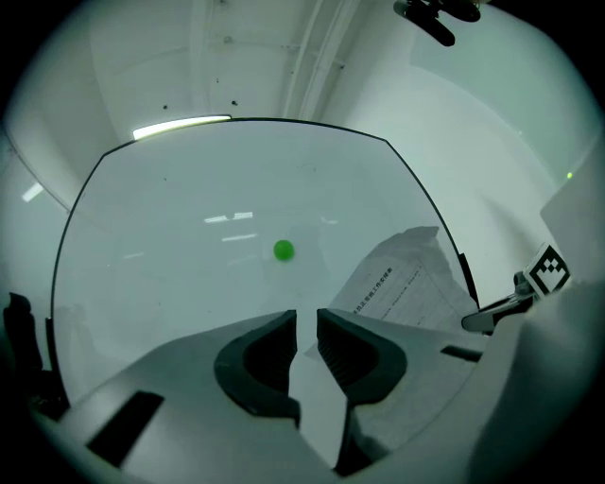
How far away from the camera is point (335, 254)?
23.0 cm

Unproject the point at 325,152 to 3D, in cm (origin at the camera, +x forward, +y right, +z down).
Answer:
(35.1, 6.0, -24.3)

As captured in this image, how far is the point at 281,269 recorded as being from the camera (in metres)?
0.203

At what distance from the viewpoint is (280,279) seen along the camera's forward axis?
0.645 feet

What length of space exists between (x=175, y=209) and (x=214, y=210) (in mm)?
77

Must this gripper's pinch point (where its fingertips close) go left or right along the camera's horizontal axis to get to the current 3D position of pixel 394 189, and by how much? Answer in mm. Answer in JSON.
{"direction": "right", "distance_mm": 257}

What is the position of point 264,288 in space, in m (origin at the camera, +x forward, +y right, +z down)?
(0.187, -0.054, 0.065)

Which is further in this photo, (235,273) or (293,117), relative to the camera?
(293,117)

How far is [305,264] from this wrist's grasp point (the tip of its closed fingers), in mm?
105

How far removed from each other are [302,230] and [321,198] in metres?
0.085

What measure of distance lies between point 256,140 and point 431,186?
1056 millimetres

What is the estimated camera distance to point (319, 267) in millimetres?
216

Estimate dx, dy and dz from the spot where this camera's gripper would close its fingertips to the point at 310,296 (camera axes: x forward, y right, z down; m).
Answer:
(0.086, 0.002, 0.025)

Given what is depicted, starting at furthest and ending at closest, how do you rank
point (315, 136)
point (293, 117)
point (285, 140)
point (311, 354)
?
1. point (293, 117)
2. point (315, 136)
3. point (285, 140)
4. point (311, 354)

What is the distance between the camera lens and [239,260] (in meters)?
0.194

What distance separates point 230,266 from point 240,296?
4.5cm

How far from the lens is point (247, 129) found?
33.2cm

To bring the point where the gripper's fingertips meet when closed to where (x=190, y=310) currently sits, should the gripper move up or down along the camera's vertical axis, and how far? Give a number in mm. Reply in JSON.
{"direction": "down", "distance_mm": 40}

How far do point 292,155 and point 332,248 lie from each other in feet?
0.803

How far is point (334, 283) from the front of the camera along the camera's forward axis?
0.211m

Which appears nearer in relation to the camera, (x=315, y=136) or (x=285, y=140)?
(x=285, y=140)

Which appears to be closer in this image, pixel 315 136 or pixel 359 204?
pixel 359 204

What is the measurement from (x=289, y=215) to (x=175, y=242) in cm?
19.4

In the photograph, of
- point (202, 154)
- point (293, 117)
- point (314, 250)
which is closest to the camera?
point (314, 250)

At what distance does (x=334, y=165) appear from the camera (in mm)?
332

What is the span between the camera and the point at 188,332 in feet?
0.458

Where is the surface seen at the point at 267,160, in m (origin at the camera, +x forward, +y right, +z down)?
(0.289, -0.079, -0.182)
